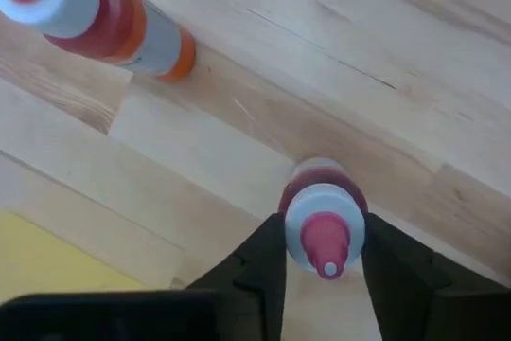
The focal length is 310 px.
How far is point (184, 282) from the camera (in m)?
0.208
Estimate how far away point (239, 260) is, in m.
0.070
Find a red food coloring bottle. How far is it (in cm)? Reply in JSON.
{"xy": [321, 220], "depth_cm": 9.3}
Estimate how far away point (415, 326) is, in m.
0.066
